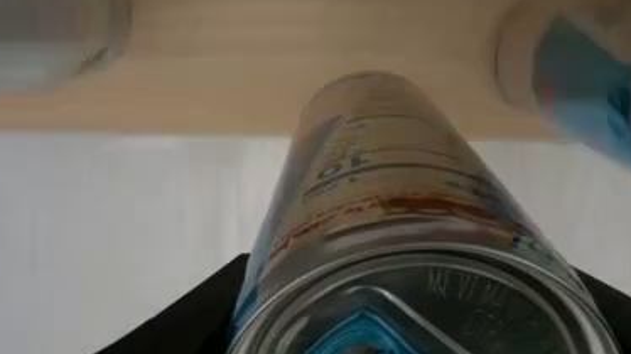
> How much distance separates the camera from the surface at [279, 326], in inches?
Close to 2.7in.
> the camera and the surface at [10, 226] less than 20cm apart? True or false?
false
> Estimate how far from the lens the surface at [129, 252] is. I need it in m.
That's 0.328m.
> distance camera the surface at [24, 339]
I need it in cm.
35.0cm, roughly.
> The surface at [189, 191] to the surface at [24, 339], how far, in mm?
I get 153mm.
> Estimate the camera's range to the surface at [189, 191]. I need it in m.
Close to 0.315m.
